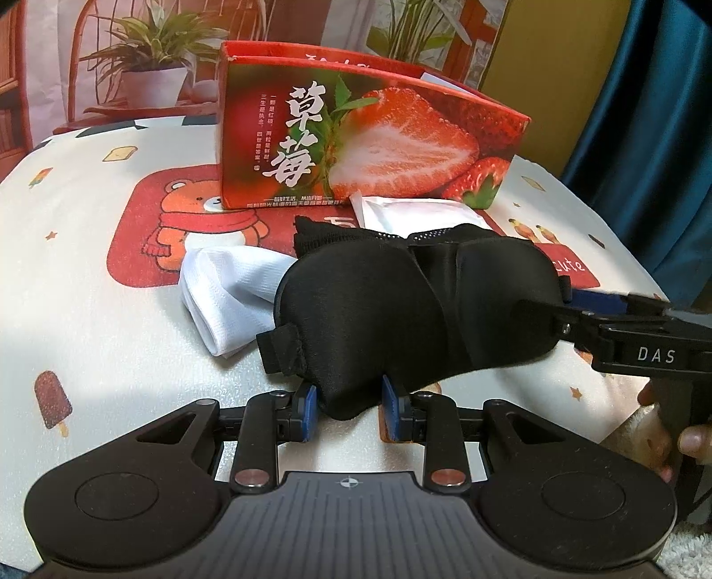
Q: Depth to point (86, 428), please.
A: ~12 centimeters
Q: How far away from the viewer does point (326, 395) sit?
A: ~12 centimeters
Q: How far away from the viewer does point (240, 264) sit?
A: ~18 centimeters
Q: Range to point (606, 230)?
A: ~49 centimeters
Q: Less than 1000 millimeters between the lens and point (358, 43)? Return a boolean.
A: True
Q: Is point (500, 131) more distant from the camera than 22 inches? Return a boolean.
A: False
